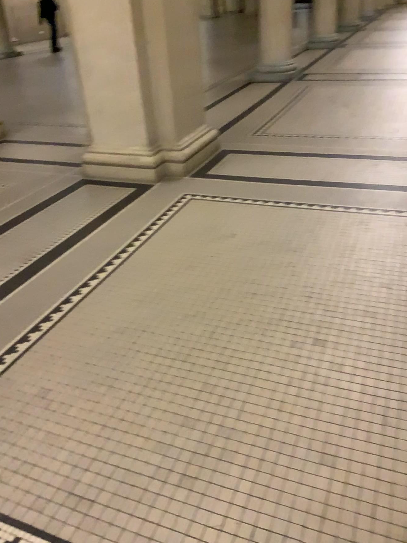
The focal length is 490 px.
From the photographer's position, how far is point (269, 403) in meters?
1.81

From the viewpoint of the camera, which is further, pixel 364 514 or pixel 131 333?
pixel 131 333

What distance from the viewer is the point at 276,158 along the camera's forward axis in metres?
4.21

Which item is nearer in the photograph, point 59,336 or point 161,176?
point 59,336

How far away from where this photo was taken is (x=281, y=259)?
107 inches

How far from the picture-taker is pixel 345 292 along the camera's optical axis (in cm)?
239

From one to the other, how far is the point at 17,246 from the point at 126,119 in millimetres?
1475

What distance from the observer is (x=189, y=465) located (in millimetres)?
1599

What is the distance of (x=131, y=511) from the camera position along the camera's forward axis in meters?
1.48

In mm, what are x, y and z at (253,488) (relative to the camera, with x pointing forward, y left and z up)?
(1511, -151, -657)

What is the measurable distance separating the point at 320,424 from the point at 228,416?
1.05 ft

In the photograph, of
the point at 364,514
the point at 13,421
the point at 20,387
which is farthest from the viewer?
the point at 20,387

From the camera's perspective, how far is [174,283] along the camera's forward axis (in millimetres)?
2585

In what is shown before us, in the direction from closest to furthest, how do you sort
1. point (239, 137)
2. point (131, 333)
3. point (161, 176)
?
point (131, 333)
point (161, 176)
point (239, 137)

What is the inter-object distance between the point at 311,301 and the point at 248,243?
27.4 inches

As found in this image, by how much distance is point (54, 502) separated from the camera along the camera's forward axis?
152cm

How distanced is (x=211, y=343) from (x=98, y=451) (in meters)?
0.67

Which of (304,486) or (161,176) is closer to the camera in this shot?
(304,486)

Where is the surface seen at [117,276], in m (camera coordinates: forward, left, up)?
(2.69, 0.47, -0.03)

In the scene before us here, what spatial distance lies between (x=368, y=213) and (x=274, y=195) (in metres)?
0.69

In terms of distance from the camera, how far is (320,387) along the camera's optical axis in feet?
6.11

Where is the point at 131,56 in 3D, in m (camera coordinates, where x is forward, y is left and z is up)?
(3.73, 0.56, 1.65)

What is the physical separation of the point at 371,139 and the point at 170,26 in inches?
81.3
